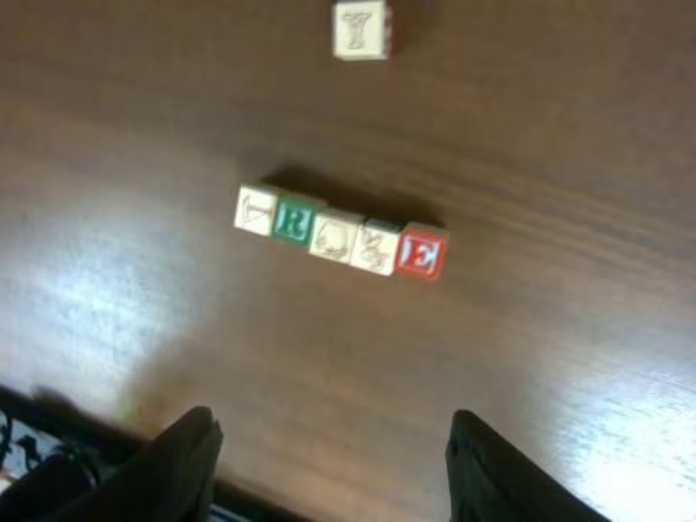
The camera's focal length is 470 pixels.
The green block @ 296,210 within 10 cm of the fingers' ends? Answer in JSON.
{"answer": false}

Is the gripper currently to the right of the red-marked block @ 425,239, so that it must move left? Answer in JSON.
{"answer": false}

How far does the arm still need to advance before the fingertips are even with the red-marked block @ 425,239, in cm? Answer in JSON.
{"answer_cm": 21.7}

